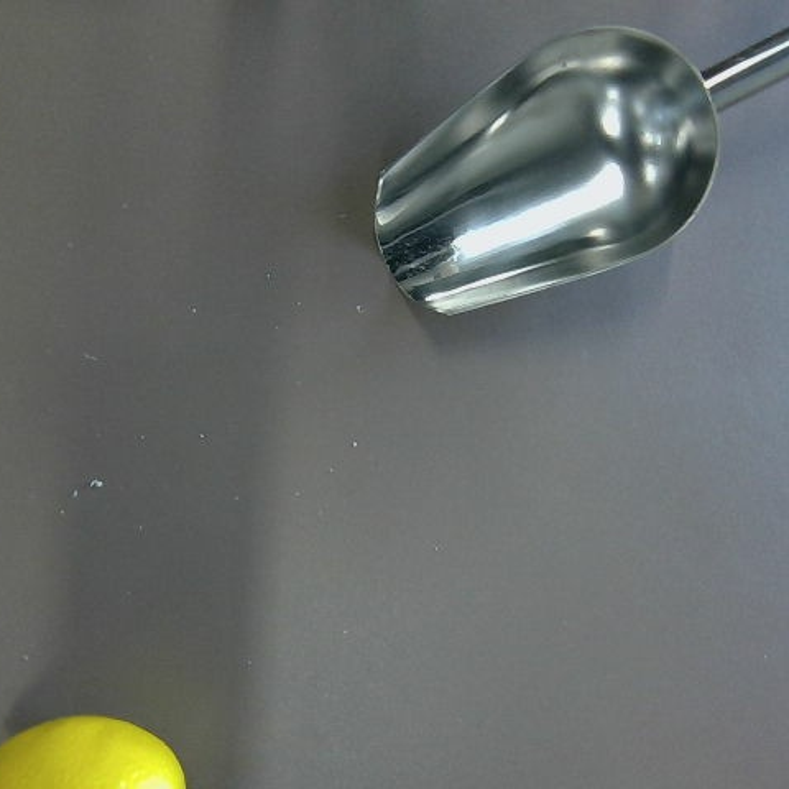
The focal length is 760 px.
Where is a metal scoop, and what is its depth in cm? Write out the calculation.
Location: (577, 163)
Edges: (578, 33), (702, 199)
Apparent span = sqrt((702 - 578)^2 + (199 - 33)^2) = 207 px
True span: about 8.6 cm
Distance = focal length * true span / apparent span = 760 * 8.6 / 207 = 31.6 cm
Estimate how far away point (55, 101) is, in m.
0.344
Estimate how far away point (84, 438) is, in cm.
34.6
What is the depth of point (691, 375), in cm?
35.5
